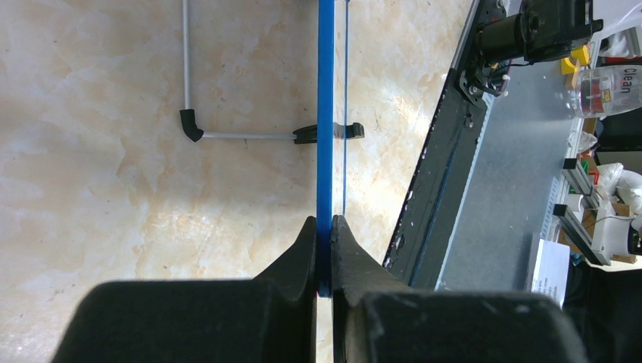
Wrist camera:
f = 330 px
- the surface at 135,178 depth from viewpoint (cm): 23.8
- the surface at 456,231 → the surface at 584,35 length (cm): 30.5
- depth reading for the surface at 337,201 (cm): 36.2
